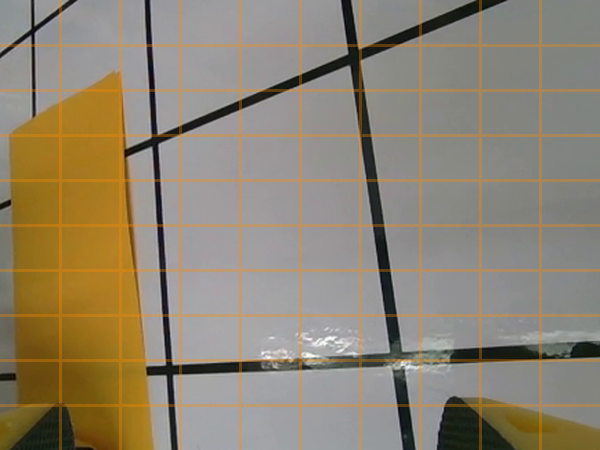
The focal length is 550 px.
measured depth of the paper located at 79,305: 268 millimeters
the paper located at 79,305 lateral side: left
